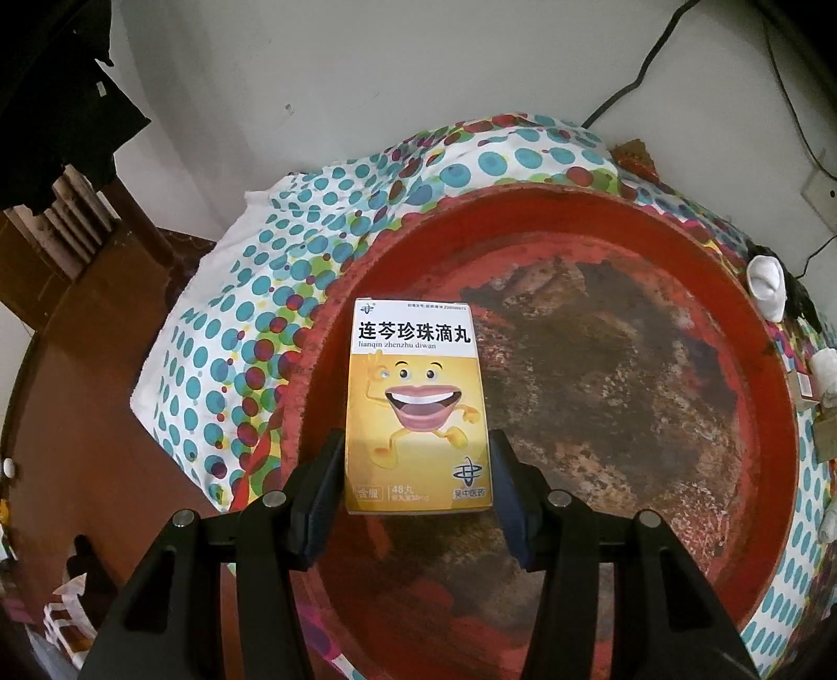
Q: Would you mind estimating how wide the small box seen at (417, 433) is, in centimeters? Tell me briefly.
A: Somewhere near 4.9 centimeters.
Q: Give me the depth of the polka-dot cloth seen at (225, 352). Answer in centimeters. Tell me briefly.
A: Somewhere near 29.4 centimeters.
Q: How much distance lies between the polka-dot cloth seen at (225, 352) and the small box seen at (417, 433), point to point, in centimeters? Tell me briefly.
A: roughly 27.4 centimeters
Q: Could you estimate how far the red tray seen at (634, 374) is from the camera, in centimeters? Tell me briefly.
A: Roughly 16.2 centimeters from the viewpoint.
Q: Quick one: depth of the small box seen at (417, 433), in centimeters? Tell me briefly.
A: Maybe 10.9 centimeters.
